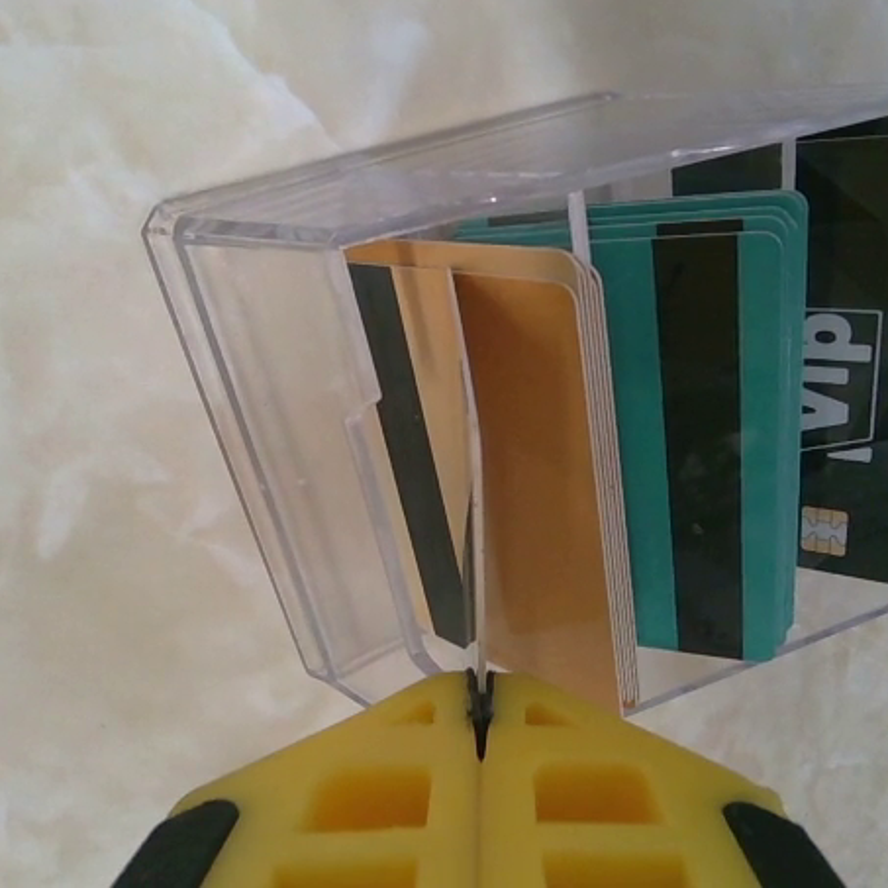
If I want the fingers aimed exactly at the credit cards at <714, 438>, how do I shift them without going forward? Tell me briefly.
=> Roughly 3.8cm right and 1.6cm up.
